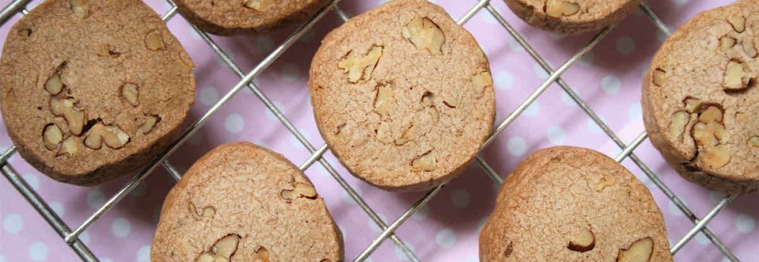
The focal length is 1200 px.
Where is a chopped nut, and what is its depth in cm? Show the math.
Location: (106, 137)
Edges: (86, 137), (128, 137)
Size in the image = 128 - 86 = 42 px
Real size: about 1.1 cm
Distance = focal length * real size / size in the image = 1200 * 1.1 / 42 = 31.4 cm
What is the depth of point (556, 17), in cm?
31.9
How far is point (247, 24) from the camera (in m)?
0.322
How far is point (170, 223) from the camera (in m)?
0.314
